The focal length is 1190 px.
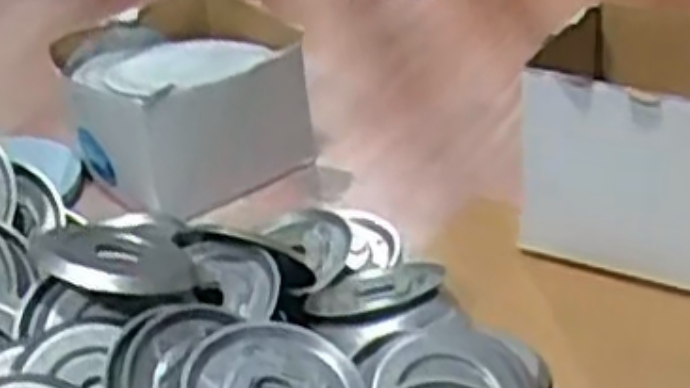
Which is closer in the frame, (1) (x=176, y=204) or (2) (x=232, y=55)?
(1) (x=176, y=204)

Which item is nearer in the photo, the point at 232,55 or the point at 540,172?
the point at 540,172

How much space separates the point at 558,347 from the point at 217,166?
0.302 metres

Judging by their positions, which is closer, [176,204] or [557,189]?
[557,189]

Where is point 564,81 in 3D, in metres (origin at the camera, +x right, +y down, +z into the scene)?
(0.125, -0.064, 0.672)

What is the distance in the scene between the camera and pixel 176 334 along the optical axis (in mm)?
599

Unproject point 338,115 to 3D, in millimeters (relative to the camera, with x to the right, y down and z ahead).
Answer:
(-5, -64, 977)

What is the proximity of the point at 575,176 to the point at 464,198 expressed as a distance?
0.562 ft

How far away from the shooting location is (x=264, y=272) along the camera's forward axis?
2.176ft

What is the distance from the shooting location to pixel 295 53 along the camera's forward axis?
2.821 feet

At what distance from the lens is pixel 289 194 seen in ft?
2.889

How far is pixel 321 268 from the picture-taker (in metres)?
0.749

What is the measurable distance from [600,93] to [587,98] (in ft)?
0.037

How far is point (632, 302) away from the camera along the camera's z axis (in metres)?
0.701

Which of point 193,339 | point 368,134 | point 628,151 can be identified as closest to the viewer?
point 193,339

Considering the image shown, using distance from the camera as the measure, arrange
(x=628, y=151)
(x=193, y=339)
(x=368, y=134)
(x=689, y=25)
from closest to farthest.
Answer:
(x=193, y=339) → (x=628, y=151) → (x=689, y=25) → (x=368, y=134)

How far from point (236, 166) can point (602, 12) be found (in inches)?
11.07

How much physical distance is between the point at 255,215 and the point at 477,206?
6.28 inches

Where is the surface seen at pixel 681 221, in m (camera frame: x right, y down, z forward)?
(0.197, 0.016, 0.685)

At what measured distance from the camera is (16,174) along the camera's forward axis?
693 mm

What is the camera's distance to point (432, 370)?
579mm

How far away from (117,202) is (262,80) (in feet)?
0.498

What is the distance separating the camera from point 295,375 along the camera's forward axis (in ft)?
1.908
